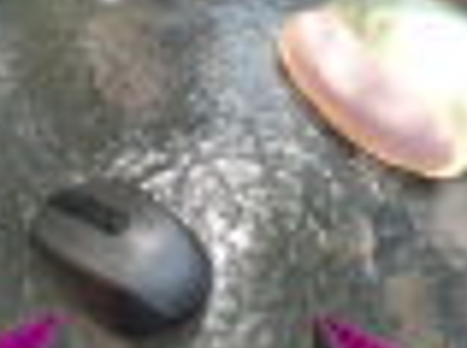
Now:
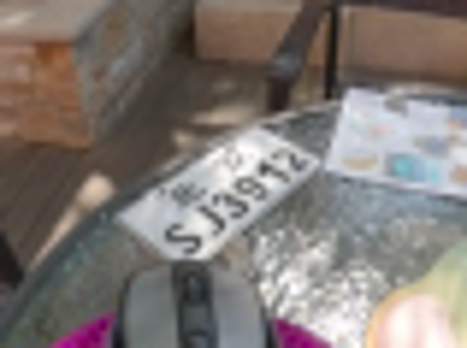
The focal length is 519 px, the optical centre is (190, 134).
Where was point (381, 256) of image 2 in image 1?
out of view
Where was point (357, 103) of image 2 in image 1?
out of view
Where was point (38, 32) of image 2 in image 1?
out of view
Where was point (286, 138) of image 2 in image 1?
out of view
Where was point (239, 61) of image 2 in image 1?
out of view
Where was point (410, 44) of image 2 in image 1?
out of view
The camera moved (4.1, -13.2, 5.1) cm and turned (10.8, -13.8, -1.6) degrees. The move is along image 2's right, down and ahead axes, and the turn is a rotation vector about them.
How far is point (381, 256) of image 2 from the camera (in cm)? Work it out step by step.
In image 1: out of view, so can't triangulate
Depth ≈ 37.5 cm
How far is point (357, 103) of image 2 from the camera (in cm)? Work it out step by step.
In image 1: out of view, so can't triangulate
Depth ≈ 54.8 cm
